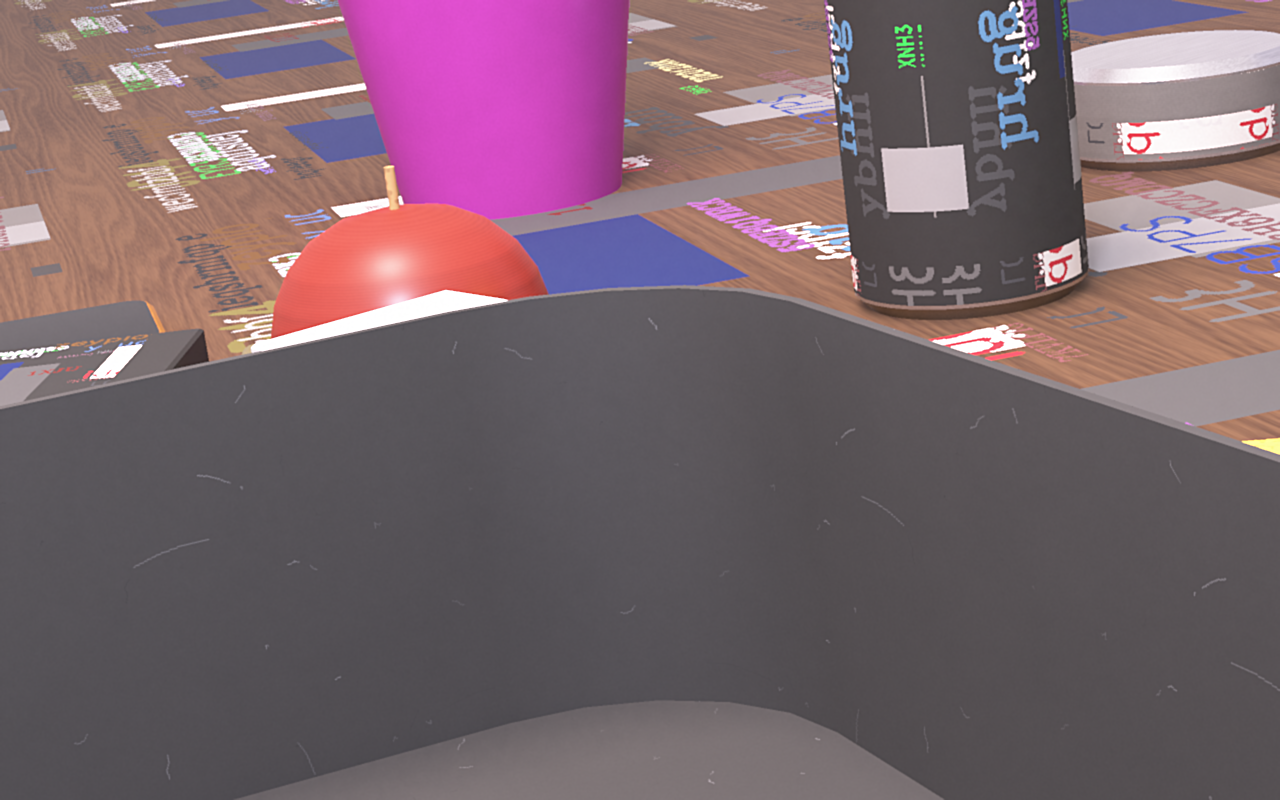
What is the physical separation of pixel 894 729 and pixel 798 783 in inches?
0.70

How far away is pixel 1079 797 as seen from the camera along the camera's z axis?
372mm

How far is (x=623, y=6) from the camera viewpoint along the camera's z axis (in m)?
0.96

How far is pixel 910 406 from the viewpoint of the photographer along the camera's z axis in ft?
1.29

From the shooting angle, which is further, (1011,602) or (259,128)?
(259,128)

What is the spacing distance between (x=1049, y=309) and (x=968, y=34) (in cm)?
7.9

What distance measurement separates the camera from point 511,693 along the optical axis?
464 millimetres

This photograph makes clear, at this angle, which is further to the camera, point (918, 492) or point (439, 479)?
point (439, 479)

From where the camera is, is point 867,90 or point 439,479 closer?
point 439,479

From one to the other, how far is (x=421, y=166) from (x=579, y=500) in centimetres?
51.6

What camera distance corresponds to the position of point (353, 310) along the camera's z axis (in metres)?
0.61

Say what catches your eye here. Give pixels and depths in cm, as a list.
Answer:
- can (1178,100): 88.0 cm

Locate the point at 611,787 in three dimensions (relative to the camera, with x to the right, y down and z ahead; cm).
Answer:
(-0.5, 6.3, 43.2)

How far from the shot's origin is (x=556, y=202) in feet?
3.14

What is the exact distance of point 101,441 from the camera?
16.77 inches

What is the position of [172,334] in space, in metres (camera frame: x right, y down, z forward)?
(-0.114, -0.016, 0.648)

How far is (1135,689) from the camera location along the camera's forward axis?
0.35 m

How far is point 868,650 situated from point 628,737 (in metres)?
0.05
